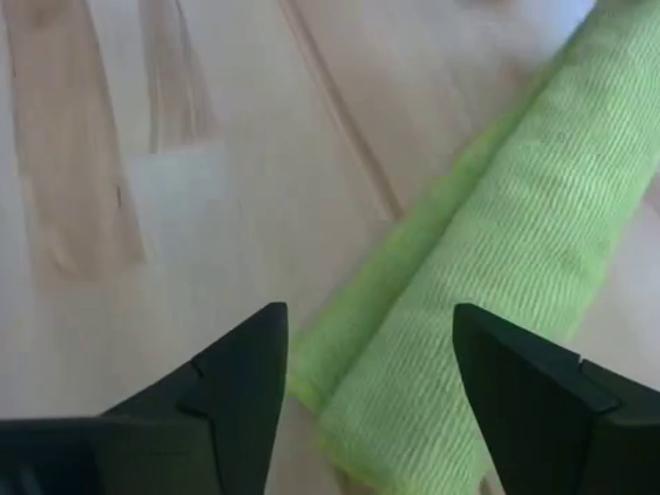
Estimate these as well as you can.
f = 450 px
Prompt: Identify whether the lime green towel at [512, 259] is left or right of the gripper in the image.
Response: right

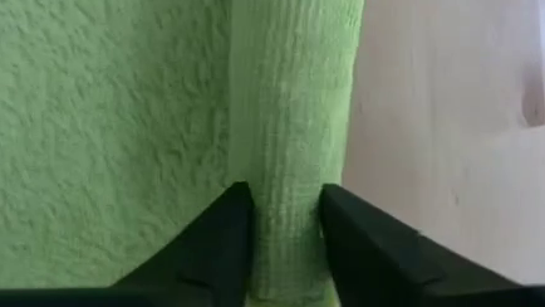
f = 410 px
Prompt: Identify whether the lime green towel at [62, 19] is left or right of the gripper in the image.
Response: left

